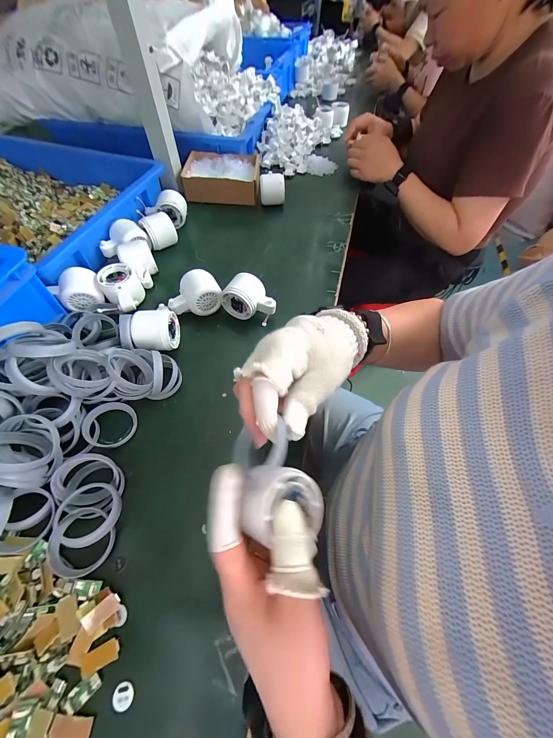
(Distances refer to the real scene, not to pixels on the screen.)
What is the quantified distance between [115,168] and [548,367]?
2.841ft

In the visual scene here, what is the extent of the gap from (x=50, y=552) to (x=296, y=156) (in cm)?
101.7

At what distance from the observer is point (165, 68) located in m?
0.585

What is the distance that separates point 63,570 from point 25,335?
0.251m

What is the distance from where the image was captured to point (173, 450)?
13.72 inches

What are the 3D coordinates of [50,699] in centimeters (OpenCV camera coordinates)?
(-18.8, 27.6, 22.6)

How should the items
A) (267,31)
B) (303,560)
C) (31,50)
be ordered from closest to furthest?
(303,560) → (31,50) → (267,31)

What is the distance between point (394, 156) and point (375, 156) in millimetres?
48

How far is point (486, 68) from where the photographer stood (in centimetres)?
59.3

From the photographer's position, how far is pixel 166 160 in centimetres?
62.0

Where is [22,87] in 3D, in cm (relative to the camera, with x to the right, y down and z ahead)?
(-63.4, -70.3, 67.4)

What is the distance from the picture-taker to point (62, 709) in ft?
0.734

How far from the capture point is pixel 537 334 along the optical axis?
0.604 feet

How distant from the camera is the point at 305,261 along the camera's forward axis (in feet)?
1.759

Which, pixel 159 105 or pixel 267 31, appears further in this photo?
pixel 267 31

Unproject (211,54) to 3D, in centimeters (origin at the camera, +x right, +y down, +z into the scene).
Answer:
(-18.8, -90.5, 77.9)

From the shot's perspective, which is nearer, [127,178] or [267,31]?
[127,178]

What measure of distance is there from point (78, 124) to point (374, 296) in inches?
36.93

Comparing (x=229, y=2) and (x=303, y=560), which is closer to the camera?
(x=303, y=560)

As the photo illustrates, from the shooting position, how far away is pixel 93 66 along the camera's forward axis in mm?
603

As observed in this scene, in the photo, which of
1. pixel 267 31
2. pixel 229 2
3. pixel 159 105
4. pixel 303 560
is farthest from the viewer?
pixel 267 31

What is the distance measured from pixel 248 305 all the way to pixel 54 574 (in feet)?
1.231

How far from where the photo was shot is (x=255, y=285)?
42.9 cm
